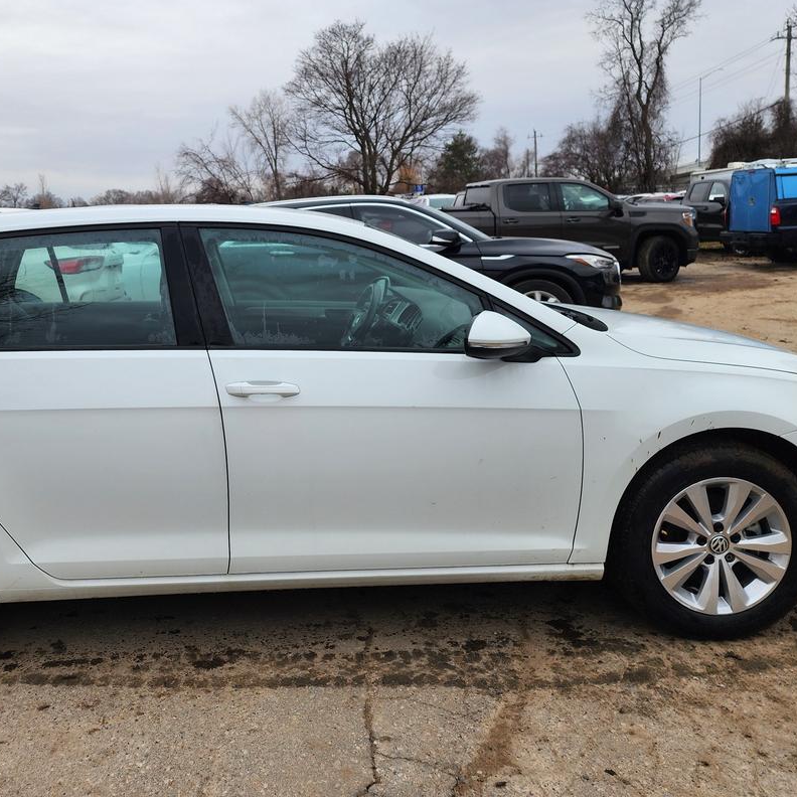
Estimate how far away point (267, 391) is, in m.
2.488
